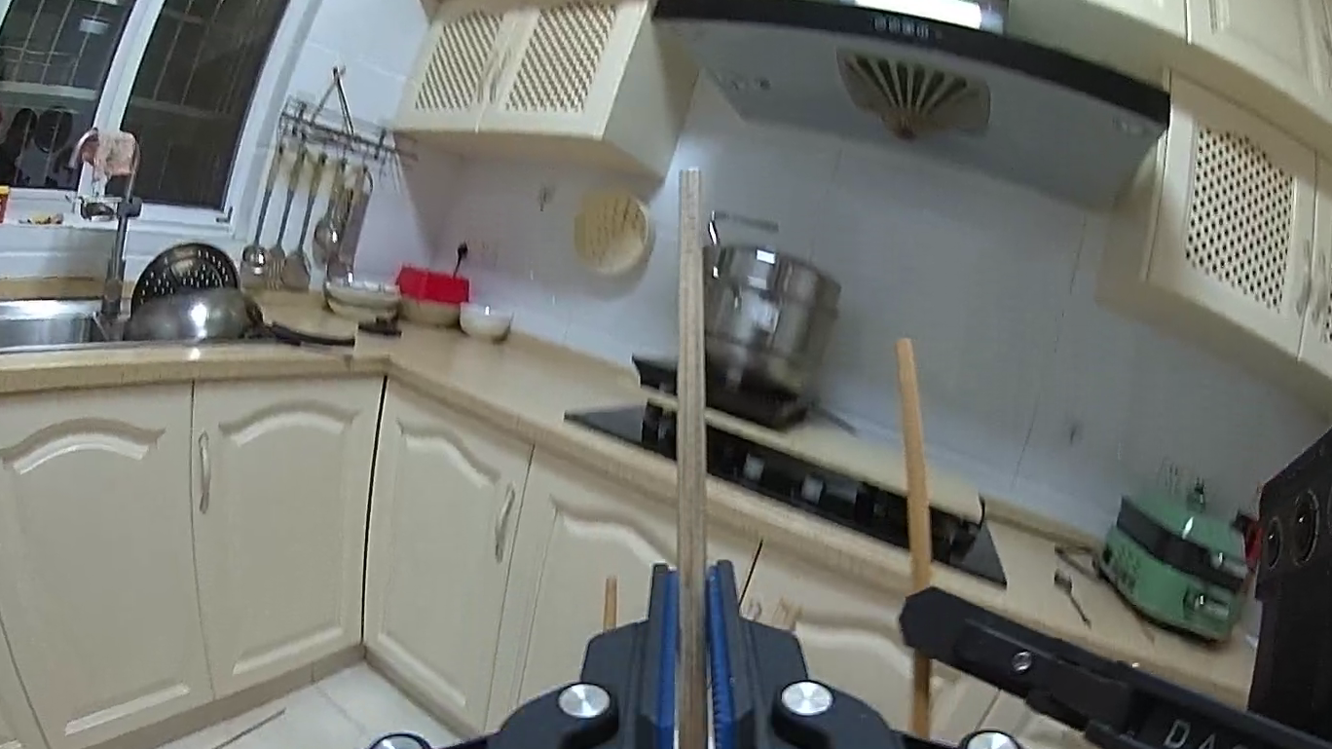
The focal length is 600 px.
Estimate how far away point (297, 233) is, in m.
1.294
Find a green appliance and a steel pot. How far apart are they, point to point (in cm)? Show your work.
Green appliance: pixel (1169, 555), depth ≈ 72.2 cm
Steel pot: pixel (769, 309), depth ≈ 101.0 cm
Difference in the image plane ≈ 76.0 cm
Depth difference = 101.0 - 72.2 = 28.8 cm
Straight-line distance = √(difference in the image plane² + depth difference²) = √(76.0² + 28.8²) = 81.3 cm
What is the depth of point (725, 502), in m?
0.836
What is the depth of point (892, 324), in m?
1.271
